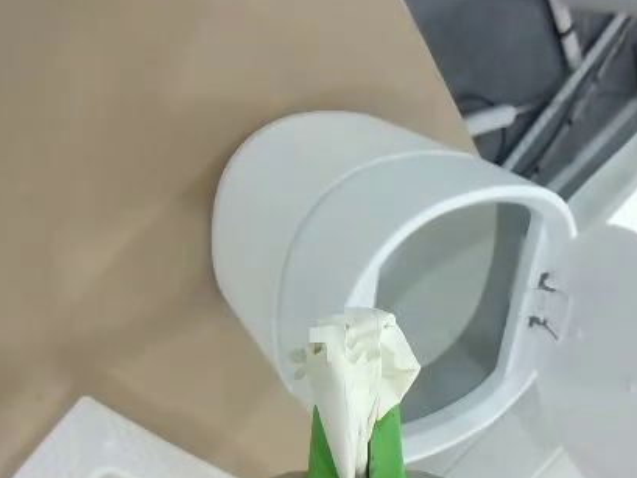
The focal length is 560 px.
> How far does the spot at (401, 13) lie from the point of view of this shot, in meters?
Roughly 0.306 m from the viewpoint.
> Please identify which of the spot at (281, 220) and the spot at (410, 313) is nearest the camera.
Closer: the spot at (281, 220)
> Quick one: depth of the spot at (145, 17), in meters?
The camera is 0.244 m from the spot at (145, 17).
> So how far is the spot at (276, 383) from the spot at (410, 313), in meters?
It's about 0.105 m.
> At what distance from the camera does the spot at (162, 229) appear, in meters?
Approximately 0.291 m.
